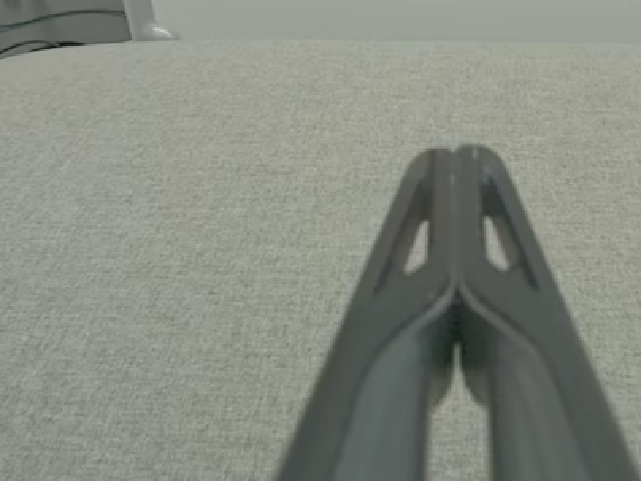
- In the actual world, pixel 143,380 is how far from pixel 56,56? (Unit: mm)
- 301mm.
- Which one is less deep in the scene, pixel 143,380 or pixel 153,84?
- Pixel 143,380.
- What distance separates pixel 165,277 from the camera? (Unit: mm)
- 318mm.
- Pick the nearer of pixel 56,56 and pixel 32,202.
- Pixel 32,202.
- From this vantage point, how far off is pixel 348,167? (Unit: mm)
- 354mm.
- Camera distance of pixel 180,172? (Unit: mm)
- 370mm.
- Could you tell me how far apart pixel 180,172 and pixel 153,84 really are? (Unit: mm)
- 99mm.
